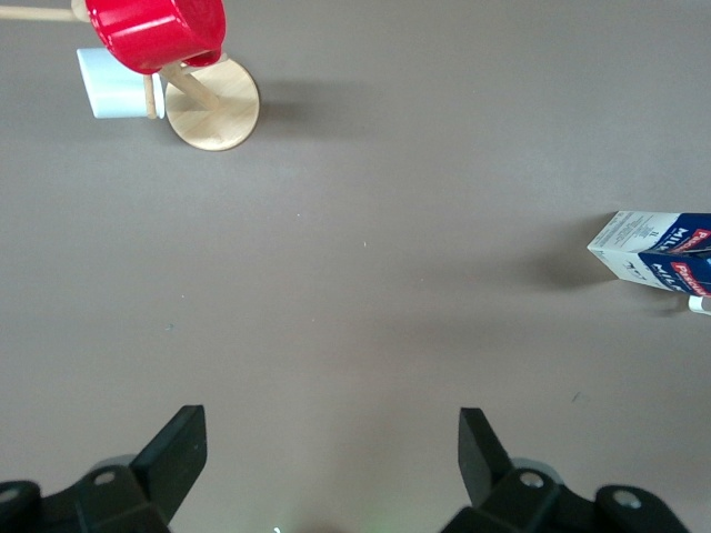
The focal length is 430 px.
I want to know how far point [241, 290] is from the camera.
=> 62.6 centimeters
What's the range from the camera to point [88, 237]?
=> 60.9 centimeters
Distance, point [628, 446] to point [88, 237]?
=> 88.0 centimeters
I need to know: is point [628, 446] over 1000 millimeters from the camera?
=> no
